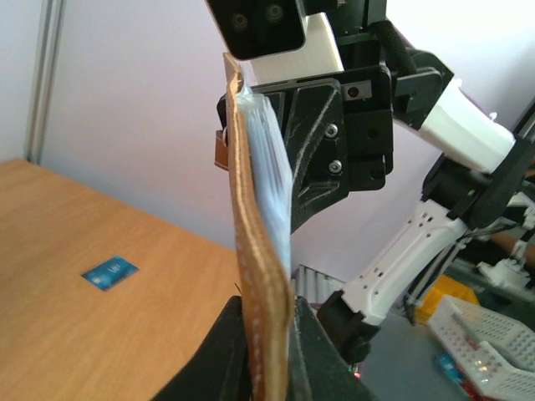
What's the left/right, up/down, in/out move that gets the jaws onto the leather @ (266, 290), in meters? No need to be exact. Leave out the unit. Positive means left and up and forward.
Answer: (+0.00, +0.02, -0.01)
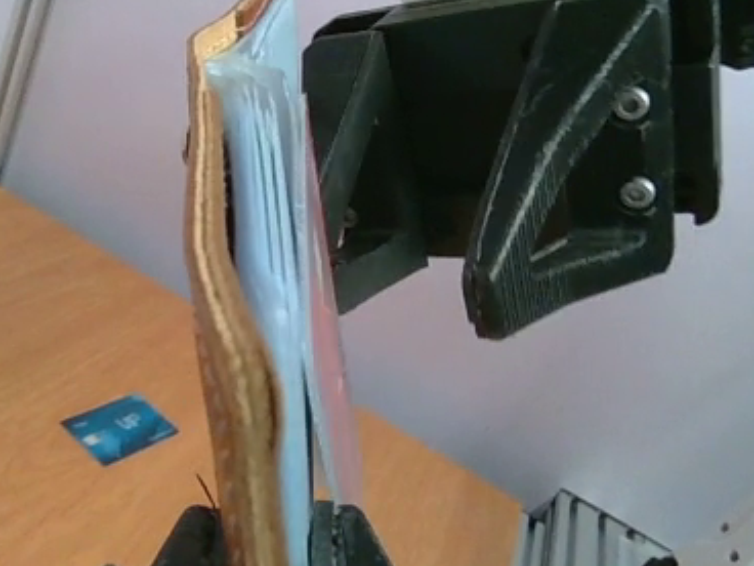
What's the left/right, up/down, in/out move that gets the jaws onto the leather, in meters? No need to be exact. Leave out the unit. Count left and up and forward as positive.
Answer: (+0.00, +0.03, -0.01)
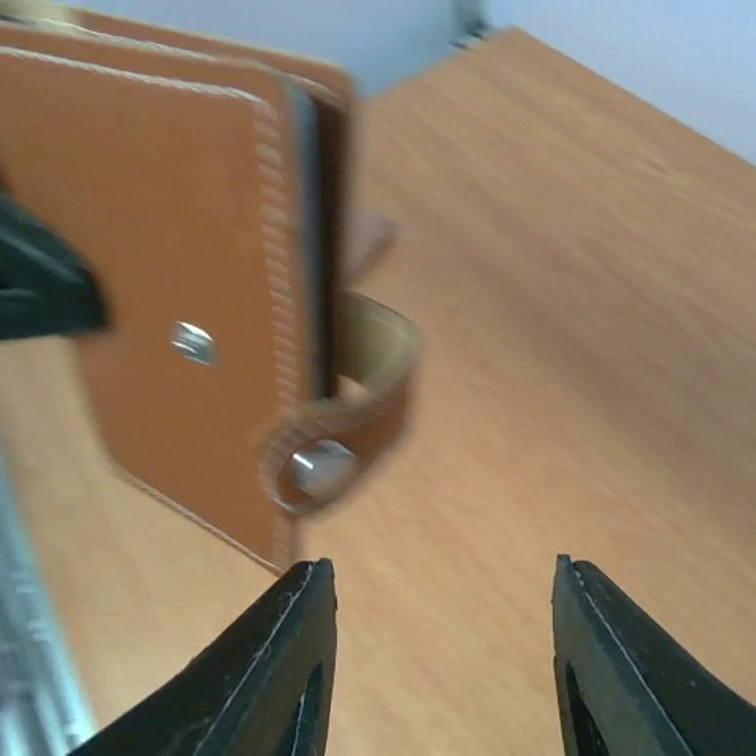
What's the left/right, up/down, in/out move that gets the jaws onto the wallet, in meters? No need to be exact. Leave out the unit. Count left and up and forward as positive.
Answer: (+0.04, +0.06, +0.03)
